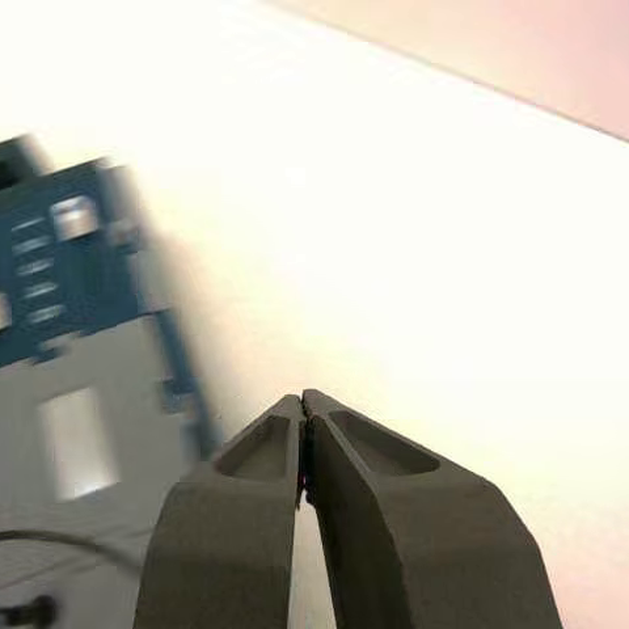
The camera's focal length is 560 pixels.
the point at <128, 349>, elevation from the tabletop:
0.087 m
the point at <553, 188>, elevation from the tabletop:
0.000 m
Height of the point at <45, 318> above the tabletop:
0.088 m
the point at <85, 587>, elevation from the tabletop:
0.087 m
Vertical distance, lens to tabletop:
0.337 m
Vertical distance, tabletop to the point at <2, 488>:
0.087 m
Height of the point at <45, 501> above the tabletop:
0.087 m
